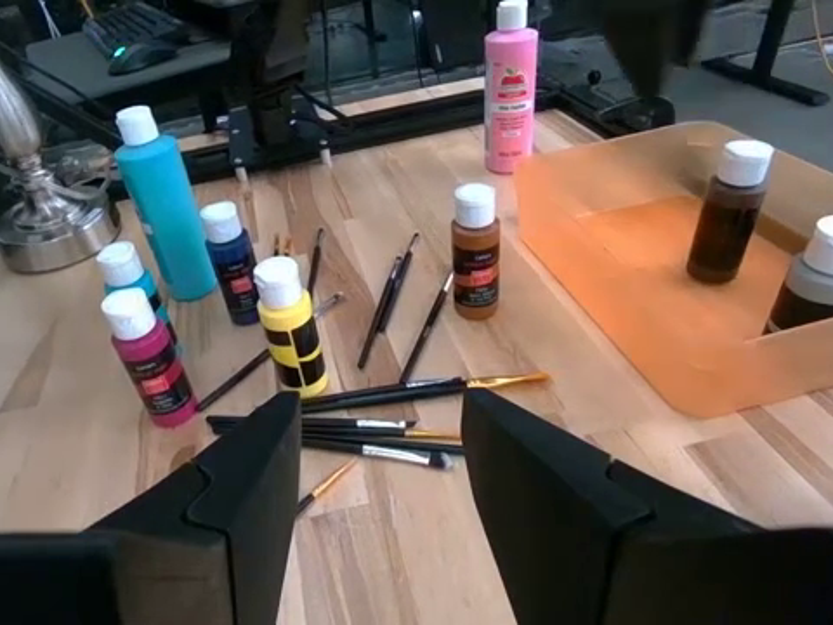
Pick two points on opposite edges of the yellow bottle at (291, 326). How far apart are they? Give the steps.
Actual size ~ 3.0 cm
Opposite edges: (266, 332), (314, 322)
Size in the image = sqrt((314 - 266)**2 + (332 - 322)**2) = 49 px
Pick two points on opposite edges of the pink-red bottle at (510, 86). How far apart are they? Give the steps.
Actual size ~ 4.8 cm
Opposite edges: (485, 86), (535, 86)
Size in the image = 535 - 485 = 50 px
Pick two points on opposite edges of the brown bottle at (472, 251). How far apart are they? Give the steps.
Actual size ~ 3.2 cm
Opposite edges: (452, 251), (498, 251)
Size in the image = 498 - 452 = 46 px
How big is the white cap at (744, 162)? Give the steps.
Actual size ~ 3.2 cm
Opposite edges: (739, 185), (751, 140)
Size in the image = sqrt((751 - 739)**2 + (185 - 140)**2) = 47 px
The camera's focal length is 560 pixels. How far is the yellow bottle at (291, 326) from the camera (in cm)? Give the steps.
Distance = focal length * actual size / size in the image = 560 * 3.0 / 49 = 34.3 cm
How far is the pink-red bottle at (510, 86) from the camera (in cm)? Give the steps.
Distance = focal length * actual size / size in the image = 560 * 4.8 / 50 = 53.8 cm
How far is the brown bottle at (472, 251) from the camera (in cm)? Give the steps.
Distance = focal length * actual size / size in the image = 560 * 3.2 / 46 = 39.0 cm
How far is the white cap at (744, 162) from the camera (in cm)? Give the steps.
Distance = focal length * actual size / size in the image = 560 * 3.2 / 47 = 38.1 cm
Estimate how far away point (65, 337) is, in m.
0.488
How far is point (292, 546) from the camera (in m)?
0.304
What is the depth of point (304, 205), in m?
0.618
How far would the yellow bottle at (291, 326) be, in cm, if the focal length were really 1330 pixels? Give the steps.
Distance = focal length * actual size / size in the image = 1330 * 3.0 / 49 = 81.4 cm
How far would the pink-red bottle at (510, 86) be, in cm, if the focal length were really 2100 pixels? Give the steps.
Distance = focal length * actual size / size in the image = 2100 * 4.8 / 50 = 201.6 cm
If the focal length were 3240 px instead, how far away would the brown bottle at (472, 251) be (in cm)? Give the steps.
Distance = focal length * actual size / size in the image = 3240 * 3.2 / 46 = 225.4 cm
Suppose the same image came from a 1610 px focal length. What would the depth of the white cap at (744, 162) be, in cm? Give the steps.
Distance = focal length * actual size / size in the image = 1610 * 3.2 / 47 = 109.6 cm
